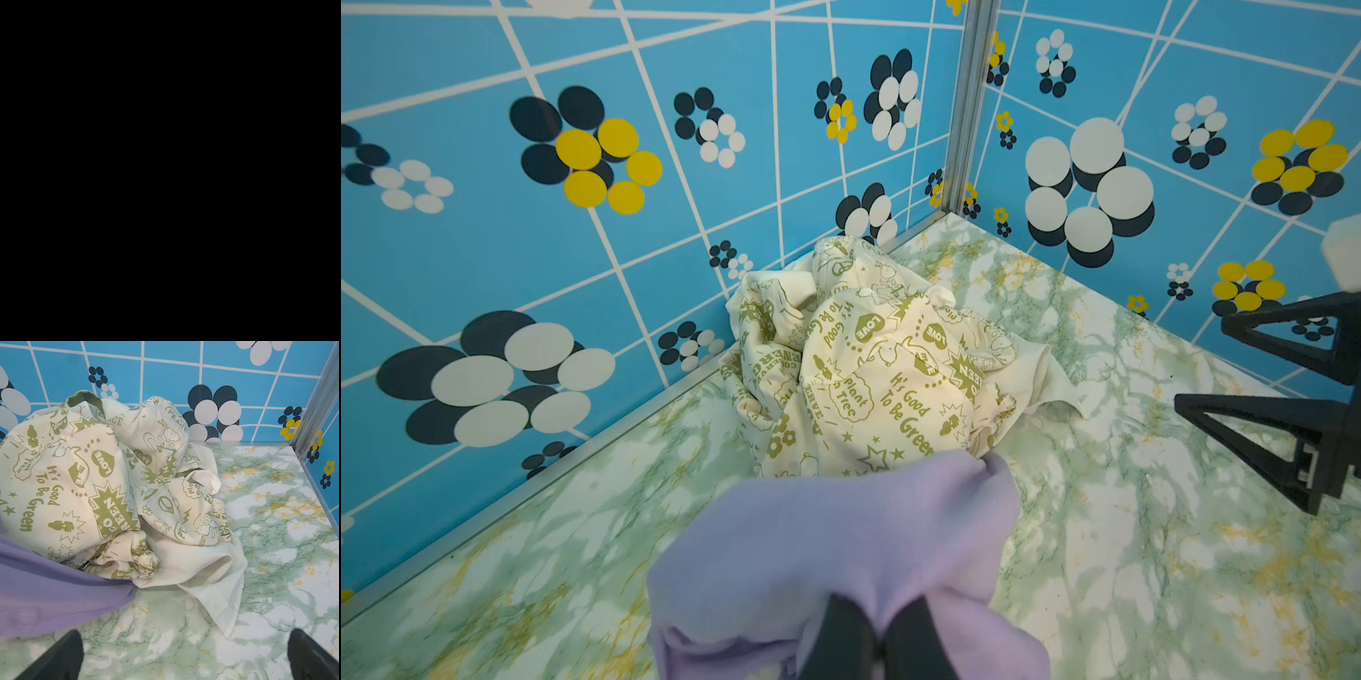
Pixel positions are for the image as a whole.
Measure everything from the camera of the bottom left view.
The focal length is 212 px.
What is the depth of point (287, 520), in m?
0.395
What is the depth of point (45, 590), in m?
0.211
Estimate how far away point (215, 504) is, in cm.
36.9
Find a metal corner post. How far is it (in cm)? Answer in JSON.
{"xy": [323, 394], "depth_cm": 45.4}
